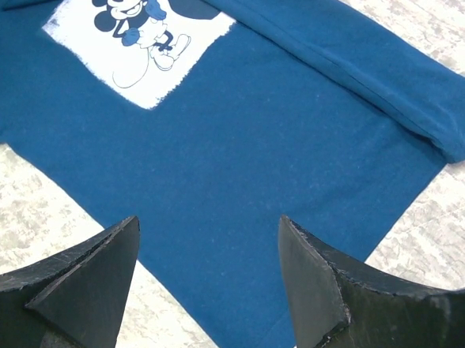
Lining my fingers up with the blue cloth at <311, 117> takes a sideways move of 10 cm right.
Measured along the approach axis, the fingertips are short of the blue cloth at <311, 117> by 18 cm.
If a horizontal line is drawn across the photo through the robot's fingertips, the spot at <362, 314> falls below it.
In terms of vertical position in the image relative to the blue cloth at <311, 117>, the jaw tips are further down.
